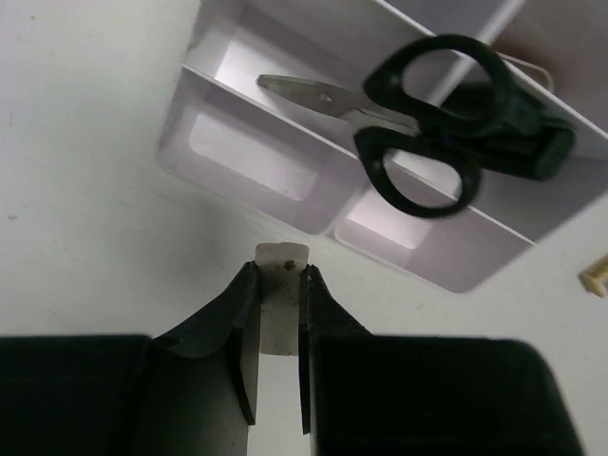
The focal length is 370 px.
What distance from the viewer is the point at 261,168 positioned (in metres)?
0.25

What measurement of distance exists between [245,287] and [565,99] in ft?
0.71

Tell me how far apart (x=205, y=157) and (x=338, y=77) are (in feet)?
0.33

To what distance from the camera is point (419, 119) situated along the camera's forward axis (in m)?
0.14

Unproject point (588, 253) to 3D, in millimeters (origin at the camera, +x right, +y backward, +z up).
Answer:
(238, -301, -18)

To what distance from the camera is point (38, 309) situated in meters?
0.27

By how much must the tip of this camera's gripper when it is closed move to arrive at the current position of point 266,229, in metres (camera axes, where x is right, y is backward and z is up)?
(-0.016, -0.119, 0.018)

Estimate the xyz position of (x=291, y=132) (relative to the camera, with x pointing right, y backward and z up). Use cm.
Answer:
(-0.4, -24.5, 6.5)

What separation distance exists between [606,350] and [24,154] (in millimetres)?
494

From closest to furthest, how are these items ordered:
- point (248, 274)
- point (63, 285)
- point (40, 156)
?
point (248, 274) → point (40, 156) → point (63, 285)

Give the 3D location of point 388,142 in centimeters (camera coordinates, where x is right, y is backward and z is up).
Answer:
(3.7, -14.9, 3.6)

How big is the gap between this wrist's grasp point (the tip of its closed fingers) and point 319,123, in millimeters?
119

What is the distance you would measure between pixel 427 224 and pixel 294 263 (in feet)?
0.56

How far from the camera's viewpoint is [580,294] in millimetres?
314

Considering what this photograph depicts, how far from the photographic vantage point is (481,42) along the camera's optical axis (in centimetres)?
11.6

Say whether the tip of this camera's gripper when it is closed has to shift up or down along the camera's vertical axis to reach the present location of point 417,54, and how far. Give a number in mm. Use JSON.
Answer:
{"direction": "up", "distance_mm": 80}

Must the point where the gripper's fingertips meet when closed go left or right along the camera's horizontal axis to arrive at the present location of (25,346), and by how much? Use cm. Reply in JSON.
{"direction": "left", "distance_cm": 1.9}

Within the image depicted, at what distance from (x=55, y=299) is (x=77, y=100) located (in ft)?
0.47

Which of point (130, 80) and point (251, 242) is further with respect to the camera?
point (251, 242)

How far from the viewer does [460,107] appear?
142 mm

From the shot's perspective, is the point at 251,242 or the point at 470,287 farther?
the point at 251,242

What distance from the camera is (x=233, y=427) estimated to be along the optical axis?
0.243 feet

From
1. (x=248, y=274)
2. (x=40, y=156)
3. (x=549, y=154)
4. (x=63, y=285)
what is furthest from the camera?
(x=63, y=285)

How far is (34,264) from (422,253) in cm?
27.9

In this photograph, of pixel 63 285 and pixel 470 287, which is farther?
pixel 63 285

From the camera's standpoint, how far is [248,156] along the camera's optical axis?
9.78 inches

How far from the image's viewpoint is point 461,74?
137 millimetres
